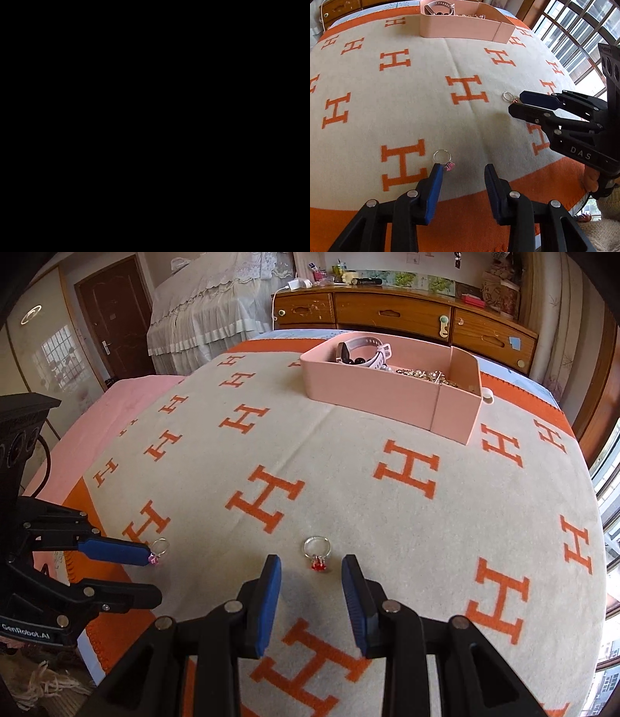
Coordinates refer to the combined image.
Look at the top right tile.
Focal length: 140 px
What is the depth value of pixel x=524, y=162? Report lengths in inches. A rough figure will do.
6 inches
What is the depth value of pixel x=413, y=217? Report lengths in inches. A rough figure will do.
2 inches
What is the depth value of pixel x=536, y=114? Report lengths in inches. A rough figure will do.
5 inches
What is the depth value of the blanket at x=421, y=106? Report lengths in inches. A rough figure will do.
6 inches
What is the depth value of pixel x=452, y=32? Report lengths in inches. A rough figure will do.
8 inches
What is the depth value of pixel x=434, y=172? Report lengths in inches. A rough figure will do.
4 inches
